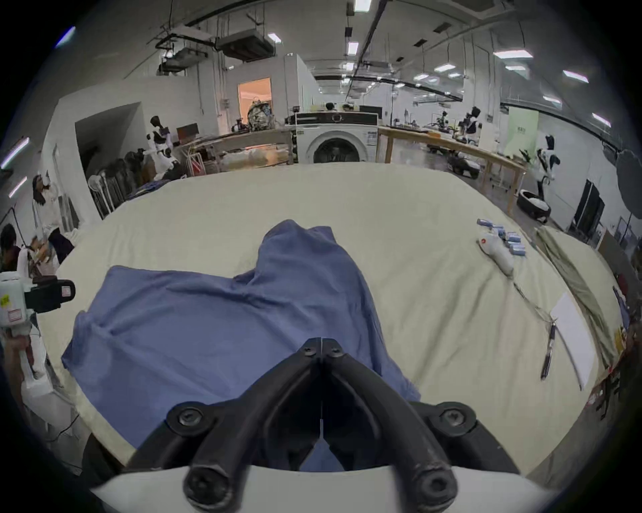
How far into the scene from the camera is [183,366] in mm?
185

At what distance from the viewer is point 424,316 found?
9.18 inches

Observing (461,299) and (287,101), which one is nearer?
(461,299)

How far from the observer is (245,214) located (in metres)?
0.473

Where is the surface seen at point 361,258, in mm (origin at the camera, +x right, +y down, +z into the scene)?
(72, 4, 330)

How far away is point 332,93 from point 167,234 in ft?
27.505

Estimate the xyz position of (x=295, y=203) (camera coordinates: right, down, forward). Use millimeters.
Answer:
(-70, -146, 507)

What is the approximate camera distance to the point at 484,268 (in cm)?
29.2

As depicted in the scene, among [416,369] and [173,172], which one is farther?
[173,172]

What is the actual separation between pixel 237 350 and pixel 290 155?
5.642ft

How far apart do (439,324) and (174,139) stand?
6.164 m

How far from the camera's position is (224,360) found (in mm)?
199

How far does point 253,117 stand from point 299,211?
1427 mm

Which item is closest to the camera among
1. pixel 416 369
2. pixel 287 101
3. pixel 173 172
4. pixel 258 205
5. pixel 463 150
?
pixel 416 369

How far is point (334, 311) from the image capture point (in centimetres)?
23.8

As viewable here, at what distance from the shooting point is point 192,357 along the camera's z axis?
196 millimetres

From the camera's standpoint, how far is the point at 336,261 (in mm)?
297

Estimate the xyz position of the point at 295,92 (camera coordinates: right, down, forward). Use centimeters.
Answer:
(-78.4, -496.0, 431.7)

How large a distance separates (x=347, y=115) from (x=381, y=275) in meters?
1.266

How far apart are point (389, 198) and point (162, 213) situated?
794 mm

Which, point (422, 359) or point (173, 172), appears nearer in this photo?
point (422, 359)

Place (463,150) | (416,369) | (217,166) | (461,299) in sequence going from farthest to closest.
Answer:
(217,166) > (463,150) > (461,299) > (416,369)

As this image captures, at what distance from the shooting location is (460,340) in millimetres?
196
